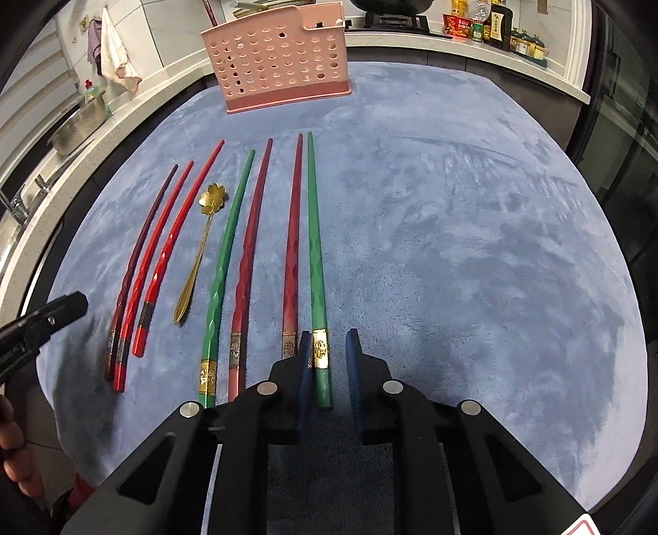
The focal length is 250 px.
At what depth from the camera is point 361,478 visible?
3.55 inches

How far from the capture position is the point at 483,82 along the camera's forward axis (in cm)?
32.4

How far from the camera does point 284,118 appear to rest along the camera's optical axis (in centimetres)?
26.2

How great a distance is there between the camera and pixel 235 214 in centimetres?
18.0

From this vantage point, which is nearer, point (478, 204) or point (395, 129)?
point (478, 204)

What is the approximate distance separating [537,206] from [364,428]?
213 mm

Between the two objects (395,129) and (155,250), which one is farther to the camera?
(395,129)

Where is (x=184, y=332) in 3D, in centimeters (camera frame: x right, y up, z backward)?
(-9.3, -3.5, -14.0)

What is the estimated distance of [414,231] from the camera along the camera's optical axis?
15.6 centimetres

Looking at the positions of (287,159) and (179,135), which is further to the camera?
(179,135)

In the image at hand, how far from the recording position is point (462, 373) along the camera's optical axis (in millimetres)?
109

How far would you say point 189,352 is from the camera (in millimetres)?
133

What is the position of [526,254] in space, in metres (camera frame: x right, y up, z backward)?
(0.133, 0.015, -0.136)

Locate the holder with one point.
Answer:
[284,58]

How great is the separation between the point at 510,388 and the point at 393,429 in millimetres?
84

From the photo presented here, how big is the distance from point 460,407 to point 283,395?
58mm

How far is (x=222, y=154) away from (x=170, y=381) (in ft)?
0.746

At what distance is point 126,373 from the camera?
0.127 meters
